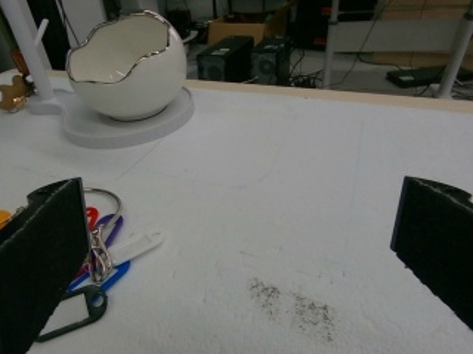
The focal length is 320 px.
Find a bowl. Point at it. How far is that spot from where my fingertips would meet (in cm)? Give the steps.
Where the fingertips would meet: at (230, 195), depth ≈ 11.2 cm
Bowl: at (126, 89), depth ≈ 32.4 cm
Ahead = object depth − fingertip depth = 32.4 − 11.2 = 21.2 cm
Right of the fingertips ≈ -8.8 cm
Down from the fingertips ≈ -9.5 cm
Total distance = √(ahead² + right² + down²) = √(21.2² + (-8.8)² + (-9.5)²) = 24.8 cm
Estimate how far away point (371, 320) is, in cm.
17.4
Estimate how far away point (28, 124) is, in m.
0.43
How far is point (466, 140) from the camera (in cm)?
30.1
